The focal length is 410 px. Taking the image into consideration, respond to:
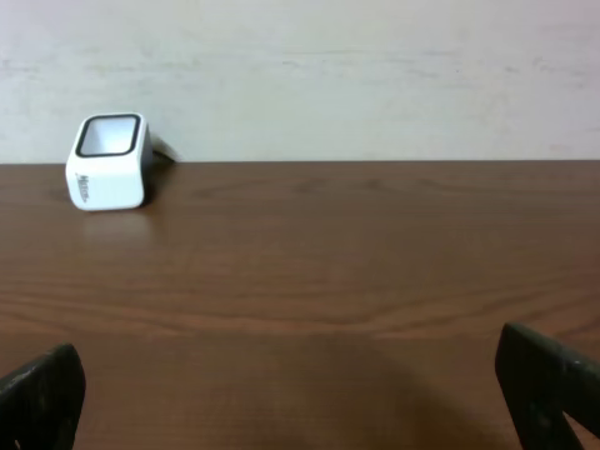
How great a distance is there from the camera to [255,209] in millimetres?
482

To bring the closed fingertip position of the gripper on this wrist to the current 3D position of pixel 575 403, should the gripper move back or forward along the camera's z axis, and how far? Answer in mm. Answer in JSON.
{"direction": "back", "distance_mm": 23}

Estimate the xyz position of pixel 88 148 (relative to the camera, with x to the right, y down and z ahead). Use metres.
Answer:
(-0.256, -0.093, 0.475)

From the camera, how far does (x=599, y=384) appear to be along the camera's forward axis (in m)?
0.068

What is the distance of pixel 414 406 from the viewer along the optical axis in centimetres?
26.5

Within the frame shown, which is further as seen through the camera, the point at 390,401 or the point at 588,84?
the point at 588,84

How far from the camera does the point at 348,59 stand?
528 mm

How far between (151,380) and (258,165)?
1.214 feet

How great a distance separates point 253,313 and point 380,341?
10.4 cm

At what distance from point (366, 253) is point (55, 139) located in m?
0.493

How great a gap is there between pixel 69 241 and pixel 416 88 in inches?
18.48

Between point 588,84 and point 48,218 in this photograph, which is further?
point 588,84

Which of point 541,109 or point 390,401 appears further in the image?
point 541,109

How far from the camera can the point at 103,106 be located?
0.560 metres

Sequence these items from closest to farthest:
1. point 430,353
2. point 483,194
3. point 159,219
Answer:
1. point 430,353
2. point 159,219
3. point 483,194

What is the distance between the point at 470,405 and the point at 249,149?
0.441 m

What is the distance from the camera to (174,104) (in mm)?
558

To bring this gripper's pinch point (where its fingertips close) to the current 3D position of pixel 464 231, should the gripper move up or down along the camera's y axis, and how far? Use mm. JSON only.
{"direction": "up", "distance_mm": 27}

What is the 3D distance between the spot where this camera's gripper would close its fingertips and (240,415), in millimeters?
188

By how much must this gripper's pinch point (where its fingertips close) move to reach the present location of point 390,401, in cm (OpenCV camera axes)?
(6.4, 8.1, 17.3)

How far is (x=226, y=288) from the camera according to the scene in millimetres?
362

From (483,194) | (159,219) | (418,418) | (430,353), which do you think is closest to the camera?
(418,418)

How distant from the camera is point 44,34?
0.509 metres

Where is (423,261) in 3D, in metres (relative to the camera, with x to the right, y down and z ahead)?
(0.117, 0.035, 0.396)

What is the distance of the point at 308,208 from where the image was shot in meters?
0.485

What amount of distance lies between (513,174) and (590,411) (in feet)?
1.828

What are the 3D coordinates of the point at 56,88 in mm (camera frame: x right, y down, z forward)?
(-341, -192, 546)
